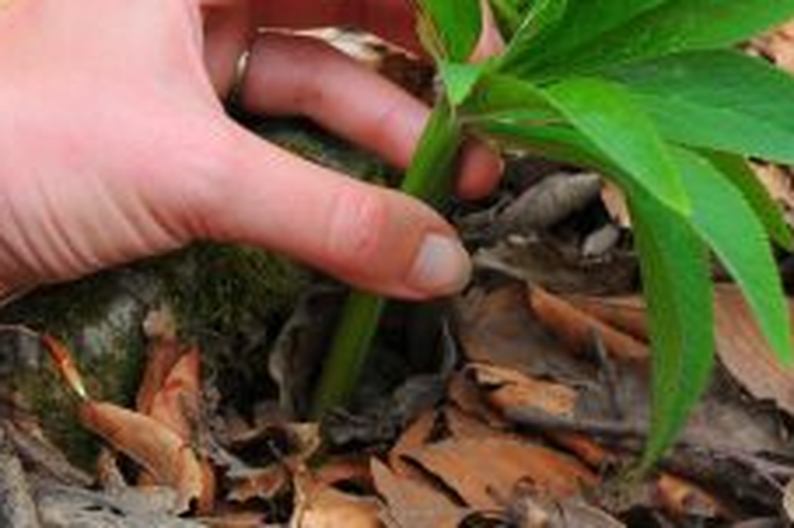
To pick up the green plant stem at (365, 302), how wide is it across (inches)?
about 0.3 in
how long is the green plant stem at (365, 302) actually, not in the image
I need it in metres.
about 0.069 m
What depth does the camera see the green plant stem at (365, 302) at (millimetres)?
about 549 mm
